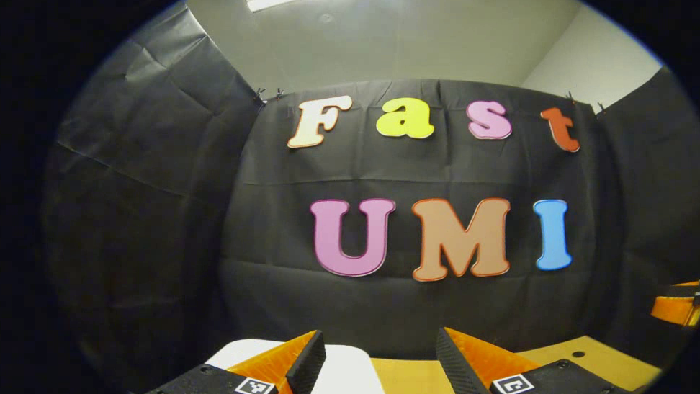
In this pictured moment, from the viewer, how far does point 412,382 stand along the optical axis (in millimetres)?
406

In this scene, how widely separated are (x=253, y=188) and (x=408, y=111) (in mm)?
752

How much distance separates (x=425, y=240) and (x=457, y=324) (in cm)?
36.8

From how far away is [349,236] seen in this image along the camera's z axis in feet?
2.66

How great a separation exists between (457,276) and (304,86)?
2.31 metres

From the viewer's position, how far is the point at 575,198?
1.783 ft

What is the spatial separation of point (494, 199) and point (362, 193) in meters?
0.47

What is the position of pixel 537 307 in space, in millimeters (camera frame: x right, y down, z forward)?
(664, 436, 514)

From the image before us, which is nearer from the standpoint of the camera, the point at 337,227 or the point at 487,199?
the point at 487,199

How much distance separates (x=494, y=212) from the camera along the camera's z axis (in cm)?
65.3

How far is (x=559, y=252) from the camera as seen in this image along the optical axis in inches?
20.85

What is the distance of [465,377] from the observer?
2.48 inches

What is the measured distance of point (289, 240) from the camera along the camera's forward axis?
847mm

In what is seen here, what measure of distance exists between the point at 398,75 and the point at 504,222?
6.055 ft

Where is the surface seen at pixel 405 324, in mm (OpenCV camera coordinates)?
(183, 502, 660)

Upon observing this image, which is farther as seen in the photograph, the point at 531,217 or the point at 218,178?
the point at 218,178

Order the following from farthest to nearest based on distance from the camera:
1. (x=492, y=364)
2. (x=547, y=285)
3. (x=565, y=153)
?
1. (x=565, y=153)
2. (x=547, y=285)
3. (x=492, y=364)

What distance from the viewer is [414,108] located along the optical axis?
0.87 metres

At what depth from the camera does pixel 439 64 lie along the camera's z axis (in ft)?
5.30

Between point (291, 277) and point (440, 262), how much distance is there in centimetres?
54.7

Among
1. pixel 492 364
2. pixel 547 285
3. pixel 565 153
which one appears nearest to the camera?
pixel 492 364

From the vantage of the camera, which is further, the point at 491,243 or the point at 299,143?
the point at 299,143

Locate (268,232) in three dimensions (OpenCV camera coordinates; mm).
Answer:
(-333, 152, 871)
